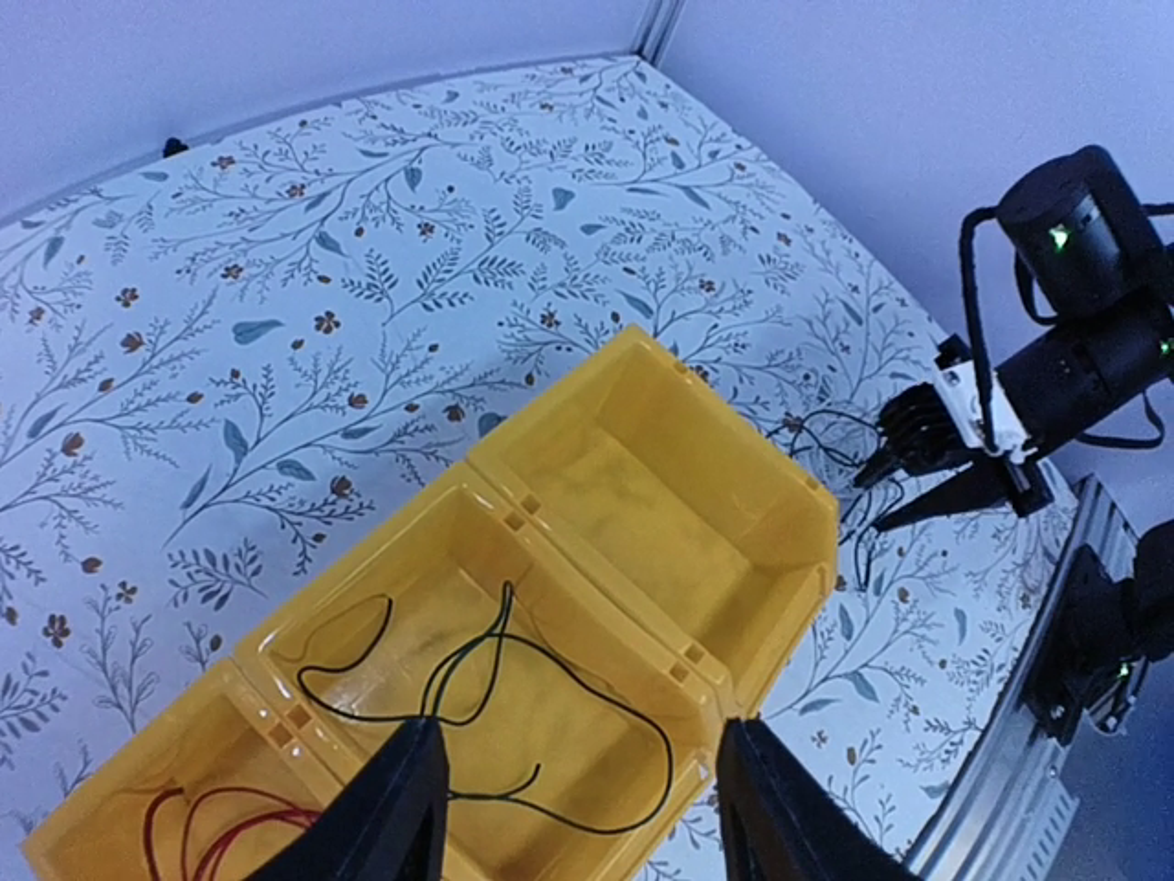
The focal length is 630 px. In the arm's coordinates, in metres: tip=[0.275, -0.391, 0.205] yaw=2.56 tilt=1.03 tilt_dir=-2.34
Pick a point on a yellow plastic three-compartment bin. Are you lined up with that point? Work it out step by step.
Yellow plastic three-compartment bin: at (663, 546)
Going straight down, the gripper lands at: (456, 764)
Gap right in the picture ≈ 0.105 m
Gap up in the picture ≈ 0.121 m
Picture right, in the arm's axes = (cos(yaw), sin(yaw)) = (cos(2.56), sin(2.56)) = (-0.836, 0.549)
Picture up, in the arm's axes = (-sin(yaw), cos(yaw)) = (-0.549, -0.836)
Move = gap right × picture right + gap up × picture up = 0.105 × (-0.836, 0.549) + 0.121 × (-0.549, -0.836) = (-0.154, -0.044) m
New position = tip + move = (0.275, -0.391) + (-0.154, -0.044) = (0.121, -0.435) m
Length of the move = √((-0.154)² + (-0.044)²) = 0.160 m
Lined up (within 0.02 m)? 0.160 ≥ 0.02, so no
